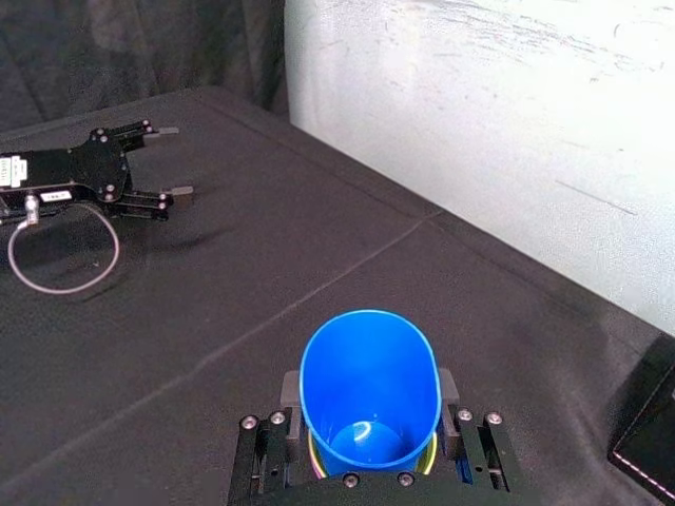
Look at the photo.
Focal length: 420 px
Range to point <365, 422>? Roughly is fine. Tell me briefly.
The camera sees point <365, 422> at a depth of 217 mm.
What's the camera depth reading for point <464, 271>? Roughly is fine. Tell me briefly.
Point <464, 271> sits 432 mm from the camera.
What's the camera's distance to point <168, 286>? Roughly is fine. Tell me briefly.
Point <168, 286> sits 409 mm from the camera.
